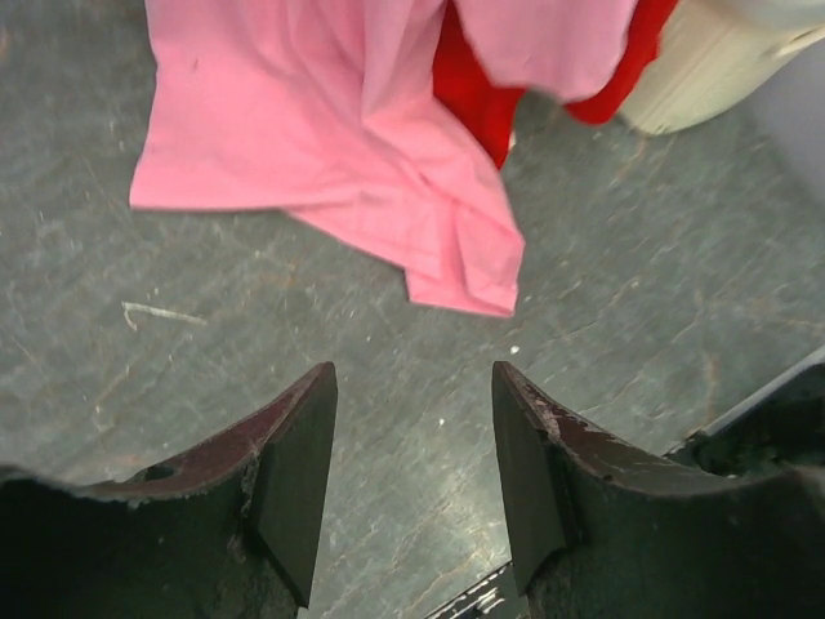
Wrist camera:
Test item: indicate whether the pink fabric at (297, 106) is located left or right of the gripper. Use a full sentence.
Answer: To reach the pink fabric, the hand has to go left.
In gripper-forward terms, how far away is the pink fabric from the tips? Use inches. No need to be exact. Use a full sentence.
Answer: The axial distance from the jaws to the pink fabric is 15 inches.
